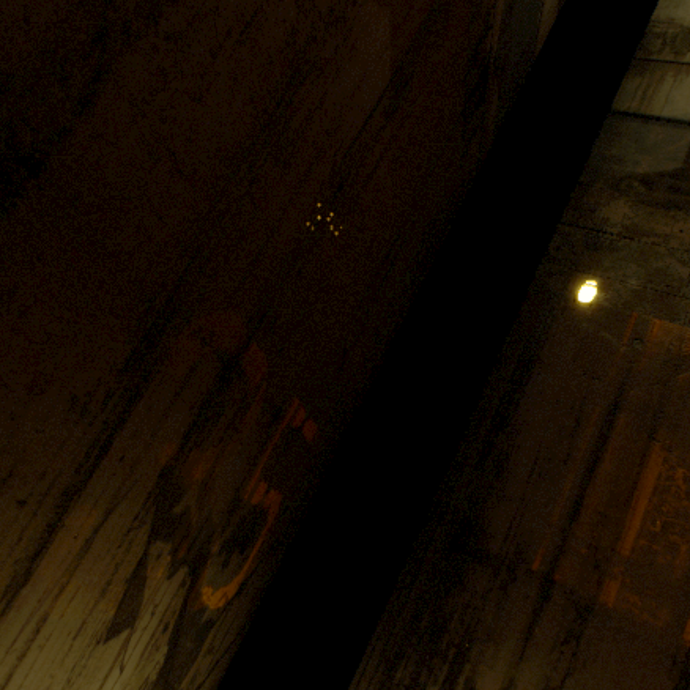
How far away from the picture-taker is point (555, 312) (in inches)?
113

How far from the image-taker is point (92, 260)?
765mm

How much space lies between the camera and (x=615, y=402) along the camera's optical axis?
2.62 meters

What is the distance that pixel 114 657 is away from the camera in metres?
1.21

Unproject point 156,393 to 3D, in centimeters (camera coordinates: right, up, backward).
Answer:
(-40, -10, -102)

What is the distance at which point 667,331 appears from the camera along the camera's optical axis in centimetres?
274

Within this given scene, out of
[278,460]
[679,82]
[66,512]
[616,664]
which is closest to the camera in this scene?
[66,512]

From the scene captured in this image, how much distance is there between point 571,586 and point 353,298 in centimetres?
162

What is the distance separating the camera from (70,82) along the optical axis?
0.65 metres

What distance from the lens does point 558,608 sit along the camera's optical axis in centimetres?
226

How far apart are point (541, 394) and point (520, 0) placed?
6.06 ft

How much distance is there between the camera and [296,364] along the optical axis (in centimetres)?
165

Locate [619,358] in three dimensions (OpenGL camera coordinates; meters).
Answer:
(1.35, -0.08, -2.71)

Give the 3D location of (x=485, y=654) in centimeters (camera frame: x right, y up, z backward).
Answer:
(61, -137, -222)

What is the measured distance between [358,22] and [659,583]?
2.43m

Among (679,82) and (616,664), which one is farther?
(679,82)

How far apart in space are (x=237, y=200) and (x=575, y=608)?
2.25m

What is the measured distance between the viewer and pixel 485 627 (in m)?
2.26

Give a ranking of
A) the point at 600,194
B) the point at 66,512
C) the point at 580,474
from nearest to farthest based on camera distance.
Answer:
1. the point at 66,512
2. the point at 580,474
3. the point at 600,194

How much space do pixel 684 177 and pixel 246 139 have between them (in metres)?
2.96

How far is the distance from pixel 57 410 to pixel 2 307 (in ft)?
0.71

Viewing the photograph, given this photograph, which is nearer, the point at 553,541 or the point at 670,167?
the point at 553,541

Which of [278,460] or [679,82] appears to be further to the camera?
[679,82]
